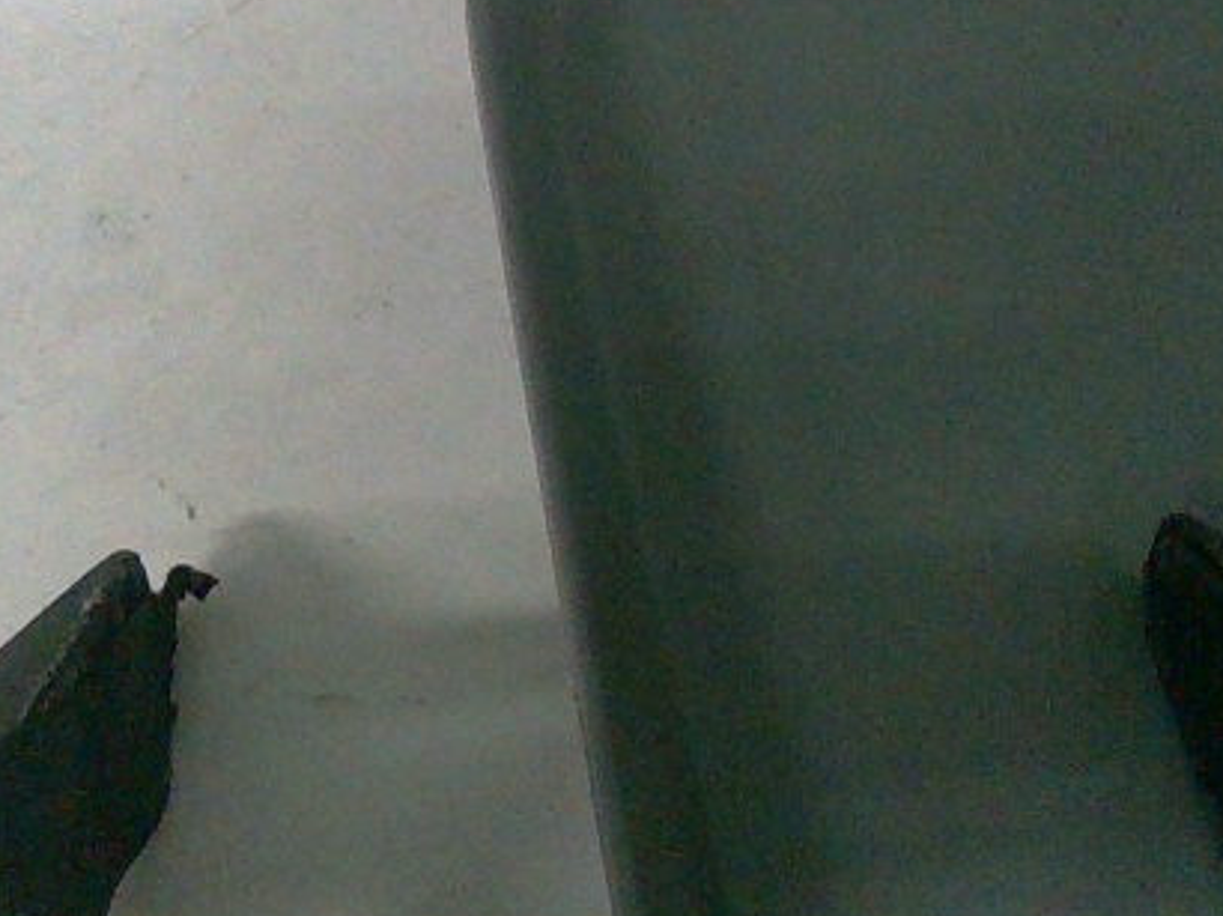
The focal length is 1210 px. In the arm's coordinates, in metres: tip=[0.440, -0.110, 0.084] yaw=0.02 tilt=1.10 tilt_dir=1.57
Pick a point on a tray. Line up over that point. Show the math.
Tray: pixel (976, 123)
Spot straight below the gripper: (633, 588)
Gap right in the picture ≈ 0.043 m
Gap up in the picture ≈ 0.055 m
Picture right, in the arm's axes = (cos(yaw), sin(yaw)) = (cos(0.02), sin(0.02)) = (1.000, 0.020)
Picture up, in the arm's axes = (-sin(yaw), cos(yaw)) = (-0.020, 1.000)
Move = gap right · picture right + gap up · picture up = 0.043 · (1.000, 0.020) + 0.055 · (-0.020, 1.000) = (0.042, 0.056) m
New position = tip + move = (0.440, -0.110) + (0.042, 0.056) = (0.482, -0.054) m
Length of the move = √(0.042² + 0.056²) = 0.070 m
Lined up already (within 0.02 m)? 0.070 ≥ 0.02, so no
